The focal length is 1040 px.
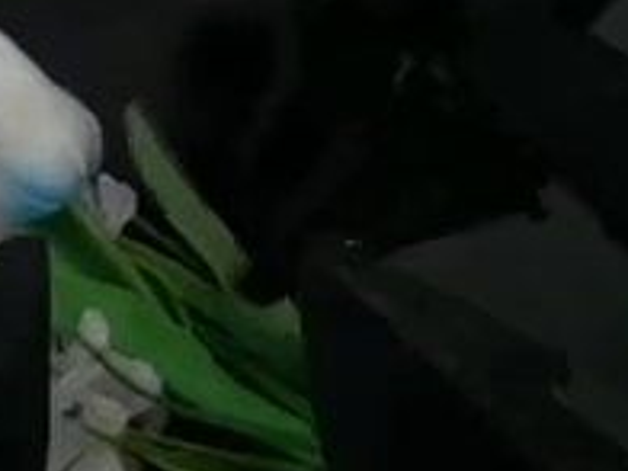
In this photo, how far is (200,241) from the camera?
298mm

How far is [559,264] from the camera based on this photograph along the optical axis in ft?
1.25

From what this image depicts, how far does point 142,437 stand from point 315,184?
8.2cm

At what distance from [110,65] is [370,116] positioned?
10.8 cm

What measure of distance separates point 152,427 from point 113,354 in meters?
0.03

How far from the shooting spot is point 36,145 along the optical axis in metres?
0.24

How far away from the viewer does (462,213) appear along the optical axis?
0.29 meters

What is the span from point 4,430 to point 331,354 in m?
0.03

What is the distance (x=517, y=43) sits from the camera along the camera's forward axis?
226mm

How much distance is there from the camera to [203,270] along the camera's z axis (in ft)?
0.97

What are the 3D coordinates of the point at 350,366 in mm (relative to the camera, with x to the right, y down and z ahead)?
(3, 11, 94)

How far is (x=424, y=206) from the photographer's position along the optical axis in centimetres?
29.1

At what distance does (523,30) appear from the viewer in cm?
22.7

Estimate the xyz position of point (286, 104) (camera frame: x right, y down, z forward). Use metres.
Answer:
(-0.010, -0.042, 0.339)

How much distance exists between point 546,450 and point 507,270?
30.5cm

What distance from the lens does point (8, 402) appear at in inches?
3.07

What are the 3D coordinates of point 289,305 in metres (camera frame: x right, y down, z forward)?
(-0.008, 0.019, 0.301)
